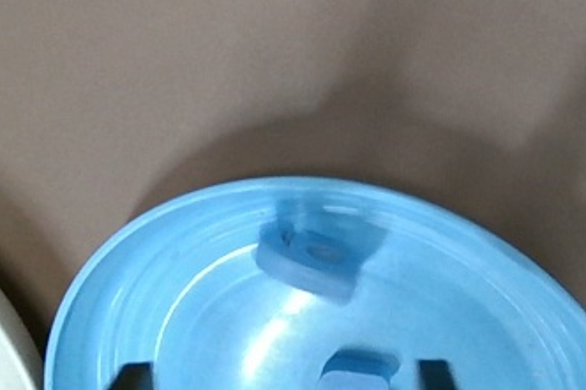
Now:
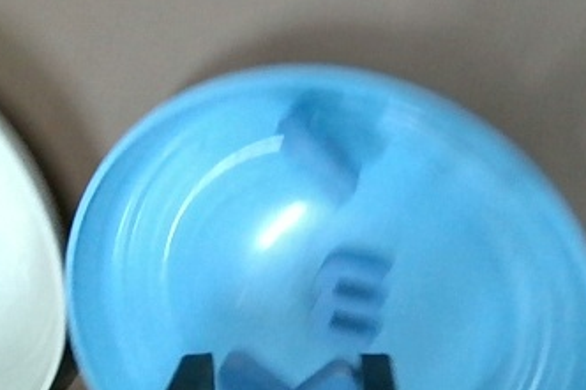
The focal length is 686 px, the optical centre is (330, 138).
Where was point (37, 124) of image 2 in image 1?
[1, 245]
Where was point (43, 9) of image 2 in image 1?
out of view
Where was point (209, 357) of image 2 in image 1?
on the gripper
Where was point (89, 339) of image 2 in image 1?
out of view
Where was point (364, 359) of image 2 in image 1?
on the gripper
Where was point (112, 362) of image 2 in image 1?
out of view
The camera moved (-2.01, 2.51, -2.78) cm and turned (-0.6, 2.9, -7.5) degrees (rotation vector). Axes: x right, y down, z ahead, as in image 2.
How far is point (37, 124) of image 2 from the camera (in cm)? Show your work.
In image 1: (1, 245)
Lens distortion: small
With the camera's turn undone = (1, 245) rotated by (0.6, -2.9, 7.5) degrees = (-53, 193)
Parallax in x = -53 - 37 = -90 px
Pixels from centre = -53 - 330 = -383 px
Depth = (focal length × move right - pixels from centre × move ahead) / parallax = (686 × (-2.01) - (-383) × (-2.78)) / (-90) = (-1378.86 - 1064.74) / (-90) = -2443.6 / (-90) = 27.2 cm
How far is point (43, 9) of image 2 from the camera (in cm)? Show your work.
In image 1: out of view, so can't triangulate
Depth by eye ≈ 25.4 cm
